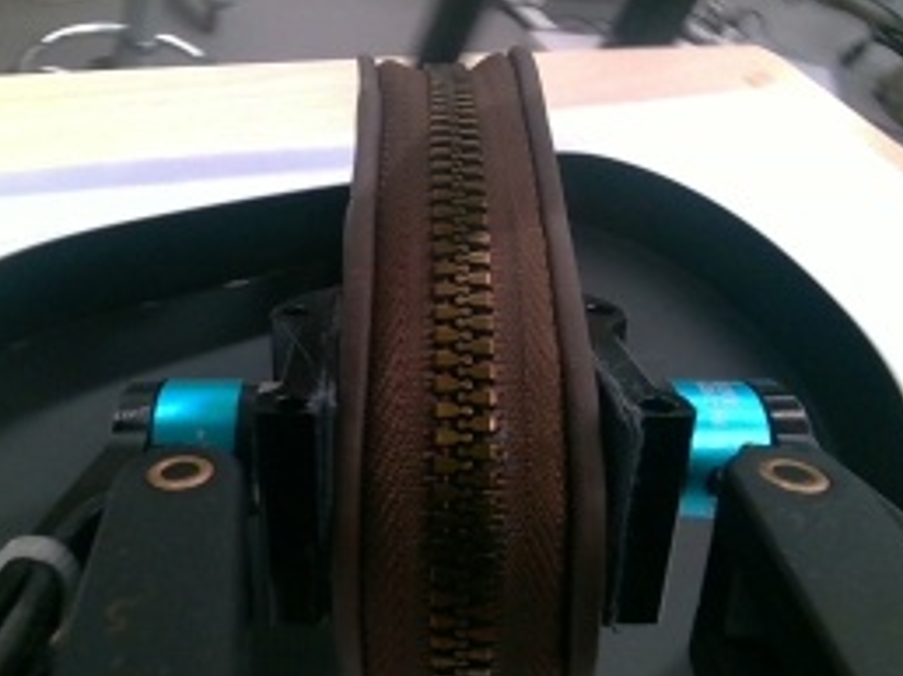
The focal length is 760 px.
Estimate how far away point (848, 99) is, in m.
2.628
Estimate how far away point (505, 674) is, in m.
0.081
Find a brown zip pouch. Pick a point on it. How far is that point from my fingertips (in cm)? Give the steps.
Where the fingertips would meet: pixel (439, 400), depth ≈ 11.4 cm
Brown zip pouch: pixel (470, 509), depth ≈ 8.0 cm
Forward = object depth − fingertip depth = 8.0 − 11.4 = -3.4 cm
Right of the fingertips ≈ 0.0 cm
Down from the fingertips ≈ 0.9 cm
Total distance = √(forward² + right² + down²) = √((-3.4)² + 0.0² + 0.9²) = 3.5 cm
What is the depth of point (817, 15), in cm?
324.1
